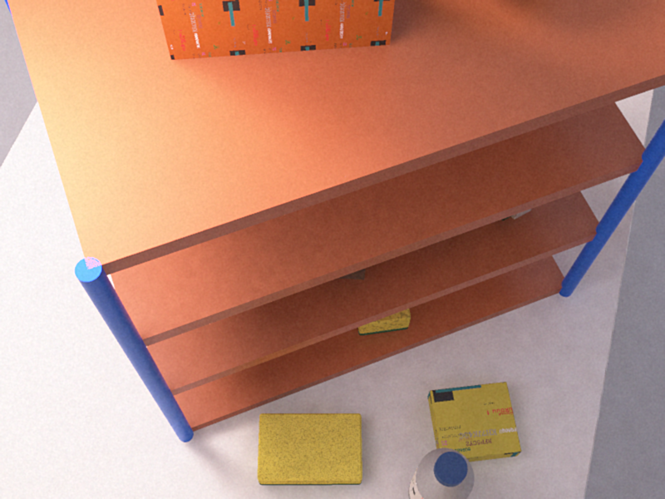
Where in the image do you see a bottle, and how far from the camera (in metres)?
(442,476), 0.783 metres

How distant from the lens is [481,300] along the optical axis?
3.242ft

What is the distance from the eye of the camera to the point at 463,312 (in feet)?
3.221

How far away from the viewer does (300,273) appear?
69.6 cm

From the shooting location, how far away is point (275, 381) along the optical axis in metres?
0.943

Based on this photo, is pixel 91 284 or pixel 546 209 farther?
pixel 546 209

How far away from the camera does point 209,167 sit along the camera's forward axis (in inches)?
22.69

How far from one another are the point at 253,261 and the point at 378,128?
173 millimetres

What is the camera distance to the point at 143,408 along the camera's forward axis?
0.945 metres

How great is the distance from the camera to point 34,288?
3.302 ft

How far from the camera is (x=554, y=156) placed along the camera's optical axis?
74.7cm

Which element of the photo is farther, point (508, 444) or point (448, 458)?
point (508, 444)

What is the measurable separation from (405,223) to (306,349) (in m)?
0.292

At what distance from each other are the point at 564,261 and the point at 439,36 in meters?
0.481

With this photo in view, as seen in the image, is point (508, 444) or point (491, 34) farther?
point (508, 444)

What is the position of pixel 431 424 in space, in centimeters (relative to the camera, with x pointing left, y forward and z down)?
(-10.9, 94.1, 19.3)

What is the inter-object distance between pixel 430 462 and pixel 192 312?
0.289 meters

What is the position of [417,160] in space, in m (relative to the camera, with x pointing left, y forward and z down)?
(-0.058, 0.584, -0.061)
